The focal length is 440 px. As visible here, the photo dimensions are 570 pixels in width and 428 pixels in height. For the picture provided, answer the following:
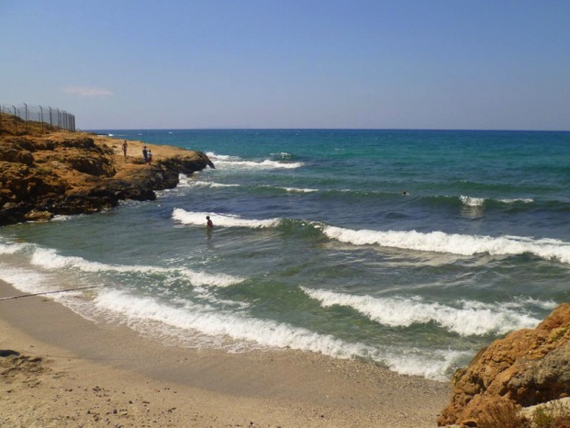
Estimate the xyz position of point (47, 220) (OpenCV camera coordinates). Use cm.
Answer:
(-1173, 34, 2234)

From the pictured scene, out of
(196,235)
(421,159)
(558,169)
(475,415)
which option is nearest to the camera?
(475,415)

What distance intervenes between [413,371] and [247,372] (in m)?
2.99

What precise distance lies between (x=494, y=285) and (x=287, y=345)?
21.2ft

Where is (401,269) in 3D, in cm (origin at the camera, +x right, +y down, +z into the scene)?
(368, 175, 1379)

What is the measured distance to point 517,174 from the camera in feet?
118

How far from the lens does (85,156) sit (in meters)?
28.7

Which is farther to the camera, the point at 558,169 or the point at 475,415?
the point at 558,169

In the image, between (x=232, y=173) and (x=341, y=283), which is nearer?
(x=341, y=283)

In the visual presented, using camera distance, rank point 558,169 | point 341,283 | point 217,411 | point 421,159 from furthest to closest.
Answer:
1. point 421,159
2. point 558,169
3. point 341,283
4. point 217,411

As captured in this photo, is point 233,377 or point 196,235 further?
point 196,235

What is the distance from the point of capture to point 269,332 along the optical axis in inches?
377

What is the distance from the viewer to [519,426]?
4012mm

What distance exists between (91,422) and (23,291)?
7.57 metres

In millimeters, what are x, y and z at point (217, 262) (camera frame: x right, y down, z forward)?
(-2272, 1643, 15141)

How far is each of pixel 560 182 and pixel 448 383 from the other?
2947cm

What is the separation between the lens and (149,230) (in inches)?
793

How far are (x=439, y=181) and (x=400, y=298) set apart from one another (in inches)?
928

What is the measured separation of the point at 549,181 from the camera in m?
31.5

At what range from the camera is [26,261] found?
15338 millimetres

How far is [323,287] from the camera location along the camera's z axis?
12.3 meters

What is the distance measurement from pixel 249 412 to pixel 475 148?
243 feet

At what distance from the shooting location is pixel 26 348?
8.93 m
